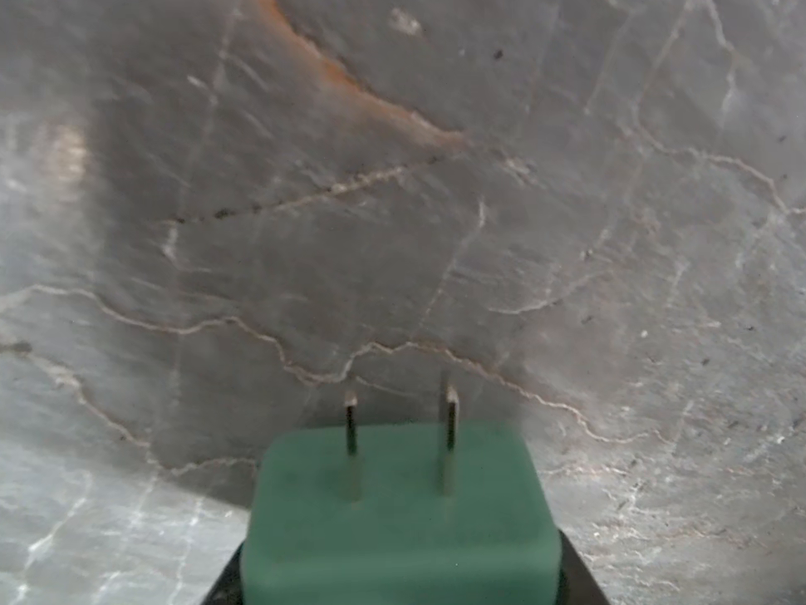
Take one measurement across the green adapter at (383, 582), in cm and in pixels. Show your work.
Actual size ≈ 4.0 cm
Opposite edges: (242, 582), (557, 582)
Apparent size = 557 - 242 = 315 px
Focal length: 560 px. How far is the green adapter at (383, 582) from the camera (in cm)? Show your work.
Distance from the camera = focal length · actual size / apparent size = 560 · 4.0 / 315 = 7.1 cm
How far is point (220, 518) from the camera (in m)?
0.102
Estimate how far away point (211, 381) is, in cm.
8.7
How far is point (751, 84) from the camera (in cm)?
8.3
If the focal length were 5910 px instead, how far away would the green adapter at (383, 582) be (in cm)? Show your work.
Distance from the camera = focal length · actual size / apparent size = 5910 · 4.0 / 315 = 75.0 cm
